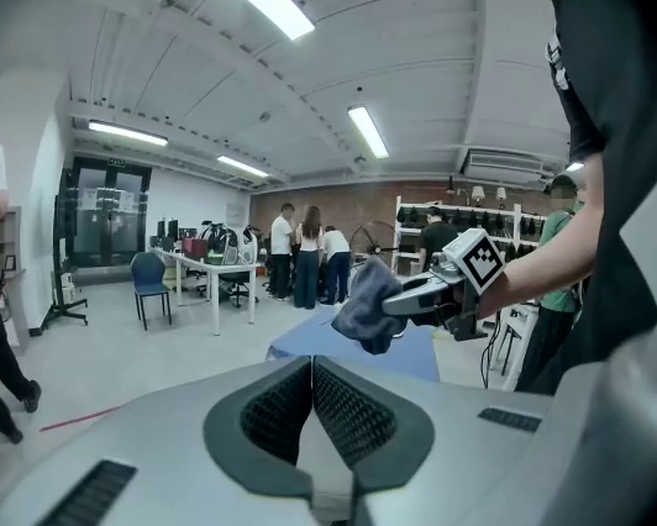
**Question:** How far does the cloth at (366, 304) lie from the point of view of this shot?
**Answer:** About 0.26 m.

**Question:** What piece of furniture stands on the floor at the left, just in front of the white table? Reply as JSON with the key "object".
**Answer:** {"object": "blue chair"}

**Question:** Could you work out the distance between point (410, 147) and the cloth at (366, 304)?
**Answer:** About 3.78 m.

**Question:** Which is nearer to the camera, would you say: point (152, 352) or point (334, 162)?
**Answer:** Point (152, 352).

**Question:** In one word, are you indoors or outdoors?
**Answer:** Indoors

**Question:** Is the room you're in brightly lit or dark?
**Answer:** Brightly lit

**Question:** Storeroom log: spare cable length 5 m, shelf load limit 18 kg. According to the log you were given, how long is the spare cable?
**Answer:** 5 m

